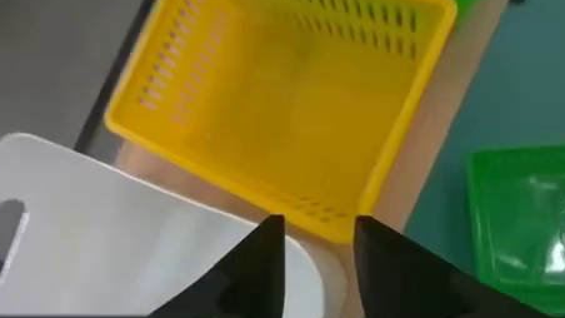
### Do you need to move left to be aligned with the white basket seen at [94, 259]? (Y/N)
Y.

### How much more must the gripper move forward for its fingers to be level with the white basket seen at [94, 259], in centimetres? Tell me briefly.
Roughly 11.1 cm ahead of the tips.

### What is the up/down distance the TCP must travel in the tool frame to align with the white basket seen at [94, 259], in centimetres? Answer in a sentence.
Nudge it 8.3 cm down.

